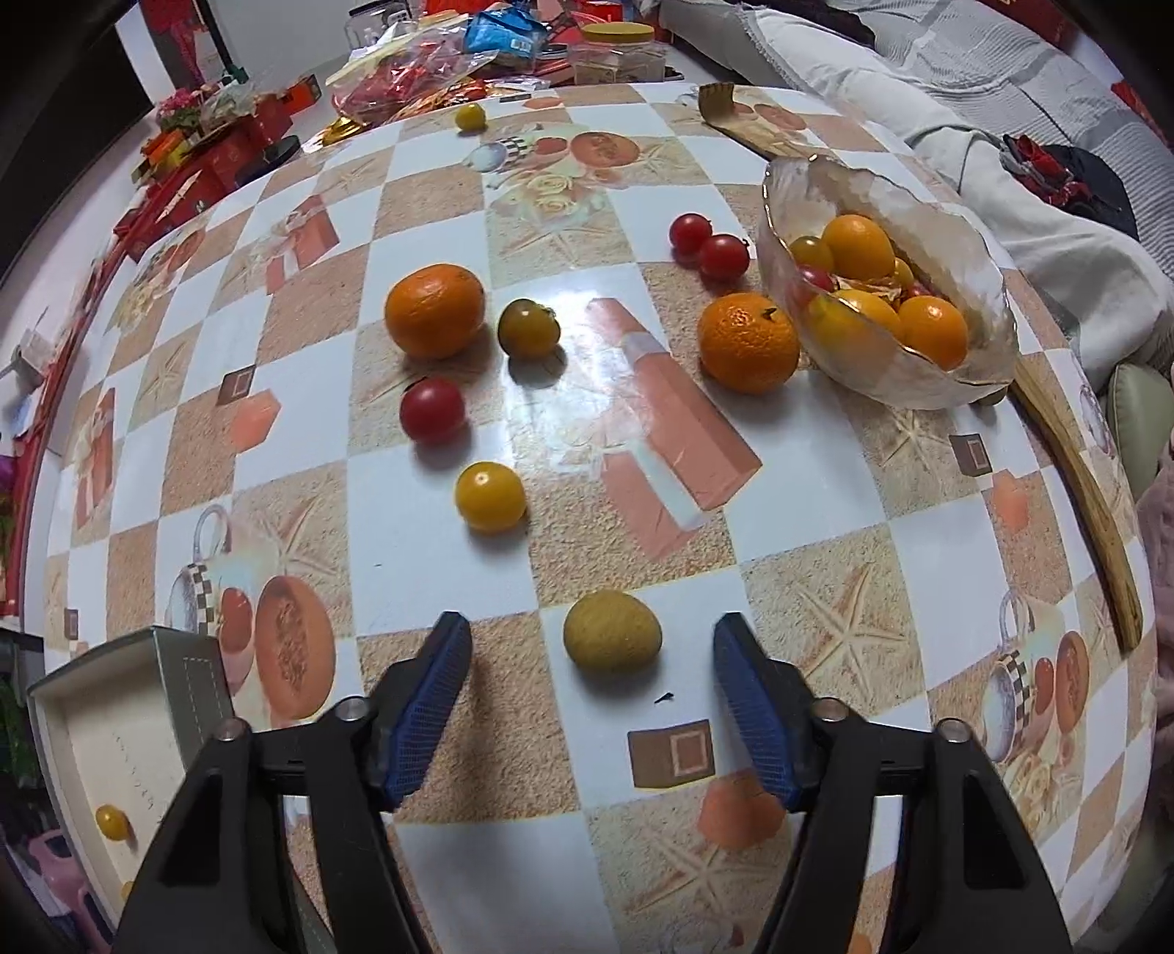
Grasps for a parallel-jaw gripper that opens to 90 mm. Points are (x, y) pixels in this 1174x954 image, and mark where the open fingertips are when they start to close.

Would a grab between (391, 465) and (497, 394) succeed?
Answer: Yes

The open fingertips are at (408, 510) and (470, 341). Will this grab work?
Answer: No

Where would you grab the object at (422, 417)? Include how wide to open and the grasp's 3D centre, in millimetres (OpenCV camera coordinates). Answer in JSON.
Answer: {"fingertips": [[387, 459], [492, 385]], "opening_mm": 45, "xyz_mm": [-53, -28, 150]}

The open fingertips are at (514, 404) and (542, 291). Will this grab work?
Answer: Yes

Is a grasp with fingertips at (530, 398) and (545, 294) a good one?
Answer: Yes

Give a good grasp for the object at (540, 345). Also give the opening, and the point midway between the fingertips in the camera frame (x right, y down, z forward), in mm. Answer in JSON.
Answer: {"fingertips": [[522, 403], [541, 291]], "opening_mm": 53, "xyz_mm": [-22, -59, 159]}

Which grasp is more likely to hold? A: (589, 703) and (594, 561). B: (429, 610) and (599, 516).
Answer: A

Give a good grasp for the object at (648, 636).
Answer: [[608, 707], [616, 558]]

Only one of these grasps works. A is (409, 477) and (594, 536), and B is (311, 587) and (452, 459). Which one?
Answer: A

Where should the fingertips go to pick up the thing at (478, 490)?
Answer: [[440, 544], [549, 464]]

